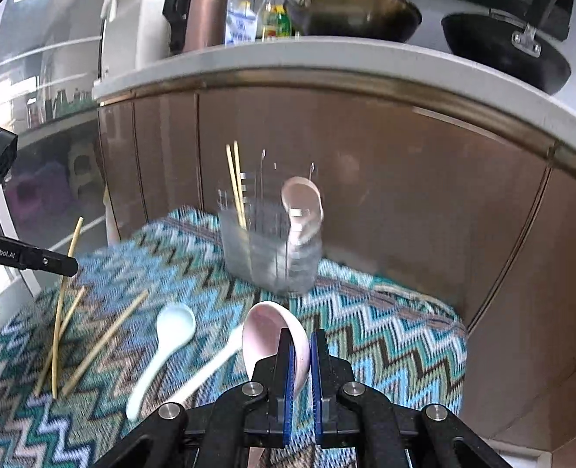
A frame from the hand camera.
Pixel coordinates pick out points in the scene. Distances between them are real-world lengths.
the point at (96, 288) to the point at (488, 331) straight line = 25.2 inches
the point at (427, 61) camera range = 9.2 inches
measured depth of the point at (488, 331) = 13.1 inches
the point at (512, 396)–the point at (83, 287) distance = 33.1 inches
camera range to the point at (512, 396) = 13.2 inches
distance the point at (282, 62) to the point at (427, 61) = 7.7 inches
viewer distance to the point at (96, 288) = 13.2 inches
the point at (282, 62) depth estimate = 12.9 inches
